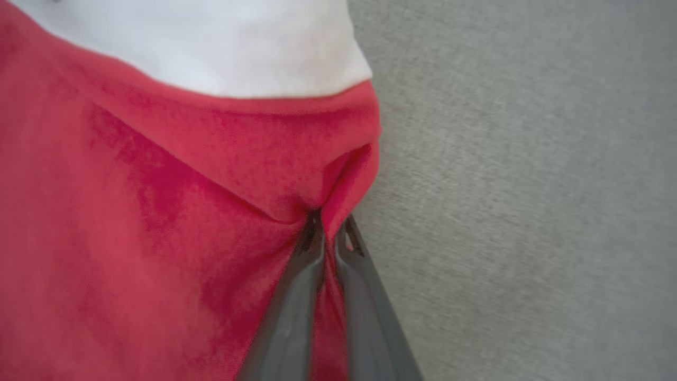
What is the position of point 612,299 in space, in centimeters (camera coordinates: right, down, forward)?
(12.2, 4.0, 11.0)

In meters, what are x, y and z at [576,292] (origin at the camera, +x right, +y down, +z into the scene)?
(0.104, 0.037, 0.110)

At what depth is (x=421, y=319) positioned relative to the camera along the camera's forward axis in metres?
0.11

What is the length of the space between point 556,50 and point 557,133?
41 millimetres

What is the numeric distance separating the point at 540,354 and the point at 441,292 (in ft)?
0.17

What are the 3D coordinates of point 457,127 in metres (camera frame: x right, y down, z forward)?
(0.051, -0.036, 0.112)

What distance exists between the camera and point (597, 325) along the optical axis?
4.34 inches

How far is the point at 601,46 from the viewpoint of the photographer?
116 millimetres

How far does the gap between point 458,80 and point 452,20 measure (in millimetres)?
29

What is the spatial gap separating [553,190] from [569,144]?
23 millimetres

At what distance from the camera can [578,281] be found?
4.35 inches

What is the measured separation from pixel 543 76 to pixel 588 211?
6.3 cm

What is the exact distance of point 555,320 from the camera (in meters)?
0.11

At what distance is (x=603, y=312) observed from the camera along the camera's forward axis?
0.11 m

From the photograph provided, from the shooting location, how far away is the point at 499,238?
4.36 inches

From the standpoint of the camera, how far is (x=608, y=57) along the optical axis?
116 millimetres

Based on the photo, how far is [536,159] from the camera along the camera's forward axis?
112mm
